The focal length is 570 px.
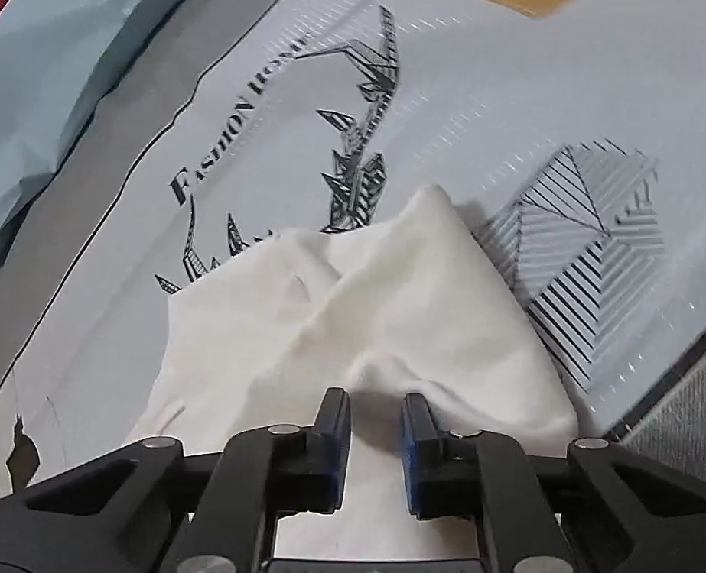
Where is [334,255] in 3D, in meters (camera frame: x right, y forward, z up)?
(-0.006, 0.196, 0.011)

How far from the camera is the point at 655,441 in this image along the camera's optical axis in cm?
13.5

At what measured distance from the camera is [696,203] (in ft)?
0.481

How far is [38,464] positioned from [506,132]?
0.359 m

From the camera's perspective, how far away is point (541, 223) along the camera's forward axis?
17.8 cm

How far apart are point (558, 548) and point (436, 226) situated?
0.378 feet

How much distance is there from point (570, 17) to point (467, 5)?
5.4 cm

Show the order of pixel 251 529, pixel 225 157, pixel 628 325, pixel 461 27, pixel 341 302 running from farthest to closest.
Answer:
1. pixel 225 157
2. pixel 461 27
3. pixel 341 302
4. pixel 628 325
5. pixel 251 529

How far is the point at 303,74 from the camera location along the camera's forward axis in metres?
0.287

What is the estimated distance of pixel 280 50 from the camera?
30.9cm

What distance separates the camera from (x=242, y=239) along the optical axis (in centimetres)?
27.1

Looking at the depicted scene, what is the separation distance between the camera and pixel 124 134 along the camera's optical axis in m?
0.410

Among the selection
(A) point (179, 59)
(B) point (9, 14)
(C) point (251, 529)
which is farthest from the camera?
(B) point (9, 14)

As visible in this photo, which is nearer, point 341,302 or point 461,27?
point 341,302

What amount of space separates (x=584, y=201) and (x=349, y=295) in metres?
0.080

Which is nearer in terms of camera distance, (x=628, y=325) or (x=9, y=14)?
(x=628, y=325)

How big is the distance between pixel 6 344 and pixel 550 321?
46.7 cm

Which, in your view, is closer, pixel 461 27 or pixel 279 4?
pixel 461 27

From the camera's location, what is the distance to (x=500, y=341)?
14.7cm

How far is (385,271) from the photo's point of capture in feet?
0.552

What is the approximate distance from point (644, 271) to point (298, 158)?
0.168 meters

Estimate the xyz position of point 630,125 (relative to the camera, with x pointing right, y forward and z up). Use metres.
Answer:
(0.091, 0.167, 0.053)

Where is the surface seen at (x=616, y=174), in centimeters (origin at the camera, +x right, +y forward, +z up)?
(8.3, 16.6, 3.5)
